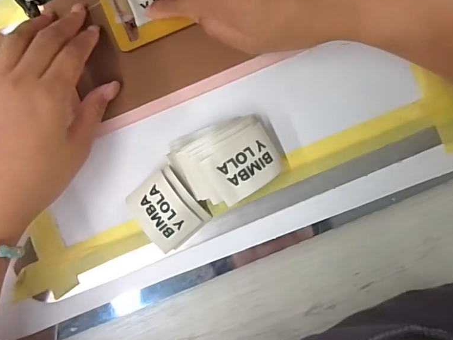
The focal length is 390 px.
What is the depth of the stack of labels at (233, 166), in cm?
29.9
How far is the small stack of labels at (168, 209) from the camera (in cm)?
30.8
